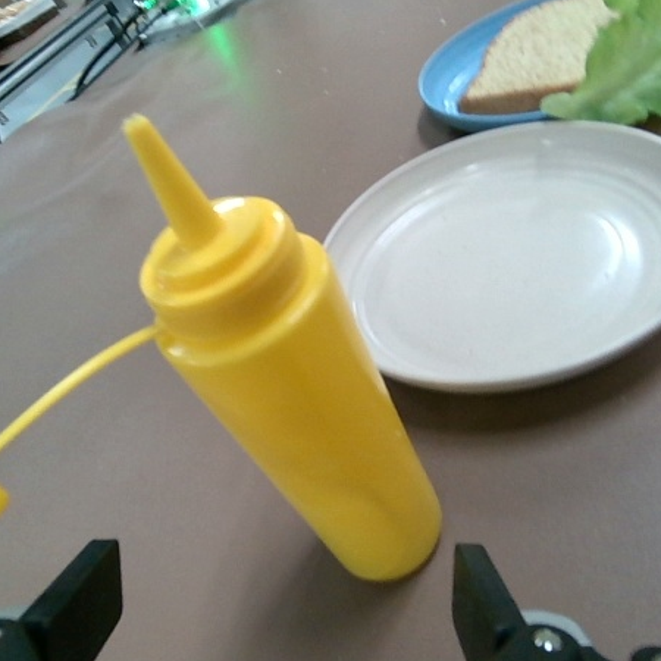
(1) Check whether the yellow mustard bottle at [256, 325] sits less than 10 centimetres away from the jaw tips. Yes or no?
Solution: Yes.
